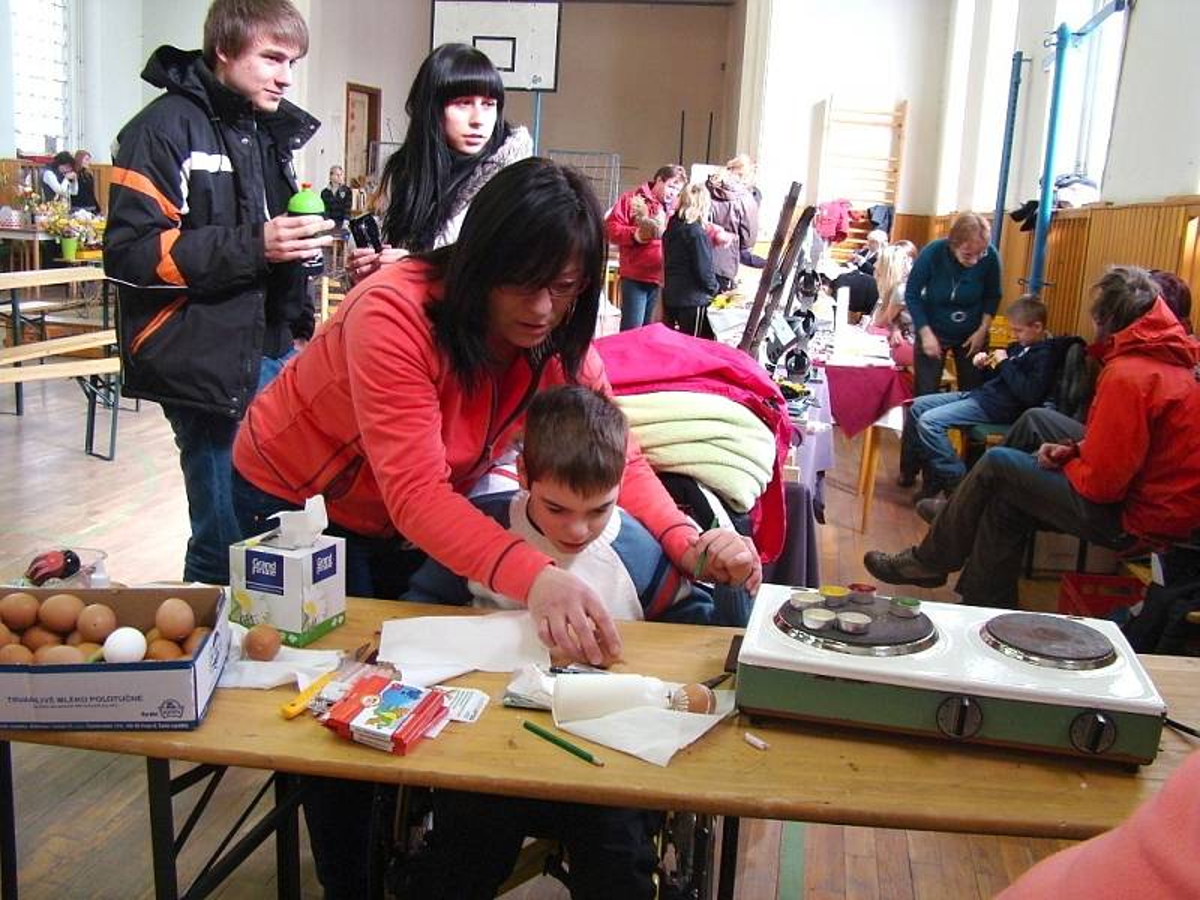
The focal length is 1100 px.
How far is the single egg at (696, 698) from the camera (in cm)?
120.0
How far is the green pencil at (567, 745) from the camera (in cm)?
111.6
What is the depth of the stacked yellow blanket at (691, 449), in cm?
197.4
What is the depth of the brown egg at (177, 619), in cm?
117.9
